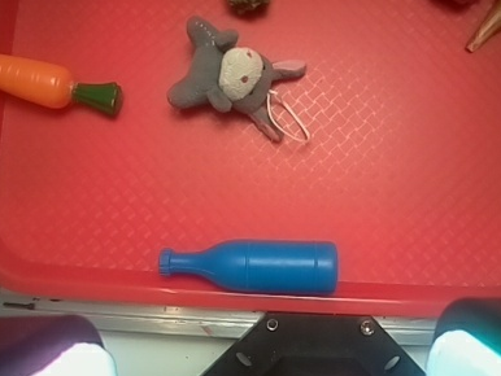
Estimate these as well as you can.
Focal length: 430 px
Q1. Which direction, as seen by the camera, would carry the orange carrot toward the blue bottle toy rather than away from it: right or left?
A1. Right.

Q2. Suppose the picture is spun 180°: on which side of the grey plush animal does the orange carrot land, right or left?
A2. Right.

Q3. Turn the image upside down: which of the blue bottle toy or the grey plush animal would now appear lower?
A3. The grey plush animal.

